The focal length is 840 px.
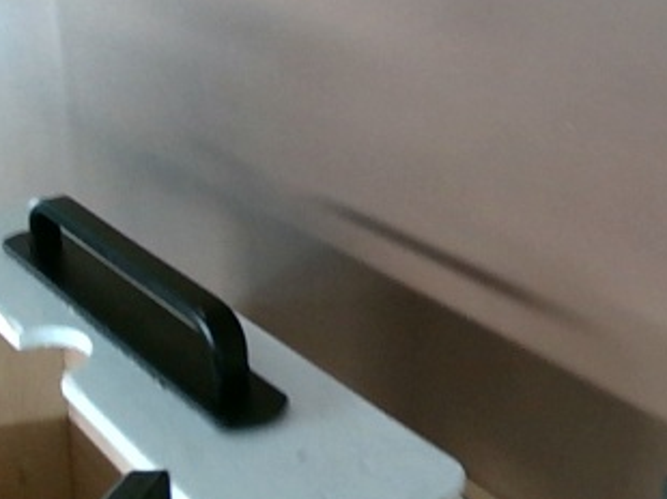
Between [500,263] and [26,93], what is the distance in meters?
0.59

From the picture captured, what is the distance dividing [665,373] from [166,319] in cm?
20.8

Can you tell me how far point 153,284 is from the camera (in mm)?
339

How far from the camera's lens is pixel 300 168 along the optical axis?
0.51 metres

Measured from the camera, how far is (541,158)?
359 mm

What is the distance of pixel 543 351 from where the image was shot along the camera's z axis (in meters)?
0.39

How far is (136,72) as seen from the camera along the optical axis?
64.7 centimetres

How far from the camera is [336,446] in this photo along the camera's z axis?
0.30m

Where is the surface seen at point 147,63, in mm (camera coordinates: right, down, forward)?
(-134, -137, 630)

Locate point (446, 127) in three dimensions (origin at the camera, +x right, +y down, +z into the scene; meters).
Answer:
(0.055, -0.059, 0.401)

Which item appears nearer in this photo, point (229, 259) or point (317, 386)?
point (317, 386)

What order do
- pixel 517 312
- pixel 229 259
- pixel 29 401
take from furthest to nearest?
1. pixel 229 259
2. pixel 29 401
3. pixel 517 312

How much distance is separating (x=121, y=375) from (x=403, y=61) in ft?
0.65

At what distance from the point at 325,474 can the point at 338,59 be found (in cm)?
24.2

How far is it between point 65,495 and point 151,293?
0.928 ft

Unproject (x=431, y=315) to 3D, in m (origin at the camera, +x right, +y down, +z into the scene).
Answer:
(0.053, 0.035, 0.449)

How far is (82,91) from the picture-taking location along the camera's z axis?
0.73 metres

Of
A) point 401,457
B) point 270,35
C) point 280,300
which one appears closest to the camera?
point 401,457

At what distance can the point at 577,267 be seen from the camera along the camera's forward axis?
1.178 ft

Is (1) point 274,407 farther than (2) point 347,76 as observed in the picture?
No

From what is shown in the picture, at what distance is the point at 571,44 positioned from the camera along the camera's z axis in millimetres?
330

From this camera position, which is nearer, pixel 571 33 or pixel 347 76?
pixel 571 33

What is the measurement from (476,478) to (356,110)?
21.1 cm
